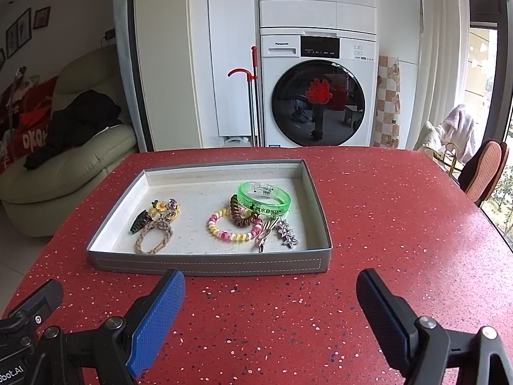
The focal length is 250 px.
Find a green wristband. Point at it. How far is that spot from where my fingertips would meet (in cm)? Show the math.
Where the fingertips would meet: at (271, 274), depth ≈ 12.9 cm
Green wristband: at (281, 197), depth ≈ 35.2 cm
Forward = object depth - fingertip depth = 35.2 - 12.9 = 22.3 cm
Right of the fingertips ≈ 1.6 cm
Down from the fingertips ≈ -4.9 cm
Straight-line distance = √(forward² + right² + down²) = √(22.3² + 1.6² + (-4.9)²) = 22.9 cm
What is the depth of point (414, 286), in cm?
23.0
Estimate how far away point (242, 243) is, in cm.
29.5
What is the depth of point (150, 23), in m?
0.733
